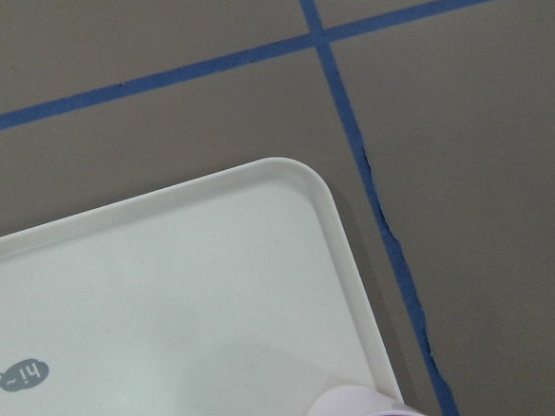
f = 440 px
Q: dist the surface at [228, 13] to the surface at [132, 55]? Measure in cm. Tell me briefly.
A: The surface at [228, 13] and the surface at [132, 55] sit about 6.9 cm from each other.
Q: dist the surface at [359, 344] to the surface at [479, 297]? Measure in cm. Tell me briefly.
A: The surface at [359, 344] and the surface at [479, 297] sit about 8.3 cm from each other.
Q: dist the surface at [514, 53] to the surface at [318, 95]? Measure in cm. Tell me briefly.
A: The surface at [514, 53] and the surface at [318, 95] sit about 14.0 cm from each other.
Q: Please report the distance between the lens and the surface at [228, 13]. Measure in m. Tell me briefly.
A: The surface at [228, 13] appears at a camera distance of 0.296 m.
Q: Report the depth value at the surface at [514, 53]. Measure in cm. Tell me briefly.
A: The distance between the lens and the surface at [514, 53] is 30.4 cm.
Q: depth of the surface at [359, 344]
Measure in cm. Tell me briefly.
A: Along the camera's viewing axis, the surface at [359, 344] is 26.9 cm out.
